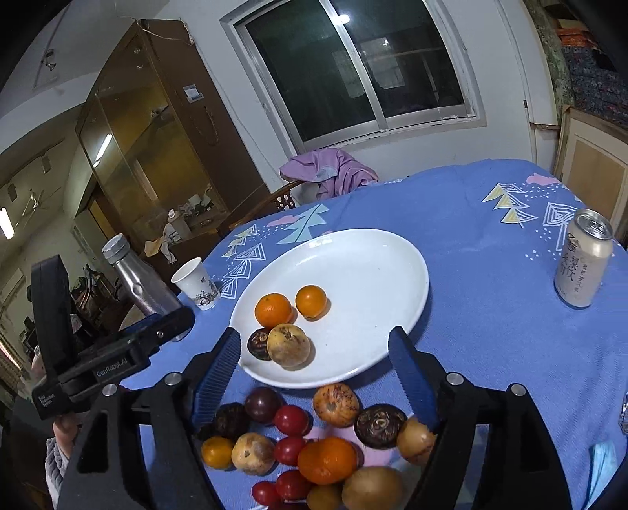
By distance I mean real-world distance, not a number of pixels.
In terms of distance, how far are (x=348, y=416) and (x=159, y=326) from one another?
0.534 feet

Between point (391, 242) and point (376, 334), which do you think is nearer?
point (376, 334)

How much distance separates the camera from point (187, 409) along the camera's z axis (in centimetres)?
6.7

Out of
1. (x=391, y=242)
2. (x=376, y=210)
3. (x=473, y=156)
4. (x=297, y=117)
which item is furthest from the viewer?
(x=297, y=117)

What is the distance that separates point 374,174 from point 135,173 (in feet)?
5.002

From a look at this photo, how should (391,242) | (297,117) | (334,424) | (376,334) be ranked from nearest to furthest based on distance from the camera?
1. (334,424)
2. (376,334)
3. (391,242)
4. (297,117)

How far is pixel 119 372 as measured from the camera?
0.106 metres

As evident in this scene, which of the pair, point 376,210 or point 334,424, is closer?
point 334,424

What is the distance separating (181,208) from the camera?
1.455 m

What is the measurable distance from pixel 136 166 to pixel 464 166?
1.772m

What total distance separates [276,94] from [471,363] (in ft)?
5.183

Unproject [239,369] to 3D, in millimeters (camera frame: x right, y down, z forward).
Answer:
(-98, 131, 281)

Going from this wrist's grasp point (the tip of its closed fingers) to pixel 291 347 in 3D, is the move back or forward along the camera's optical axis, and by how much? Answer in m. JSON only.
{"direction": "forward", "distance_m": 0.097}

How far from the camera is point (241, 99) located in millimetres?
1129

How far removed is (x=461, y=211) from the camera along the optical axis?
343 mm

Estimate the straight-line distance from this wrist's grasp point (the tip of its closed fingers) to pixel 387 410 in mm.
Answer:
101

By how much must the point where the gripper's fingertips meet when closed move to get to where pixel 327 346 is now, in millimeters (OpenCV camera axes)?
(11, 49, 123)

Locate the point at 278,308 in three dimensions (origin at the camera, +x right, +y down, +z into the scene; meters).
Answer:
(-0.045, 0.049, 0.285)

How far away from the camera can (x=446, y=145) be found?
3.353 feet

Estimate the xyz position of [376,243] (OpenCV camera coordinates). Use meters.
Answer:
(0.087, -0.034, 0.335)

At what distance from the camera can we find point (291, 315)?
29.3 centimetres

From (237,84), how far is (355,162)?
884 millimetres

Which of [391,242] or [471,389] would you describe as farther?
[391,242]

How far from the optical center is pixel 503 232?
0.267 m

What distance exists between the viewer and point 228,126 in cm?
118.5

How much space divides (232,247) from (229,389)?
40.0cm

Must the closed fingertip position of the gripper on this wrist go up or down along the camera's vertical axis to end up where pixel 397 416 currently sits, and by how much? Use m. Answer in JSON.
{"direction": "down", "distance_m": 0.080}
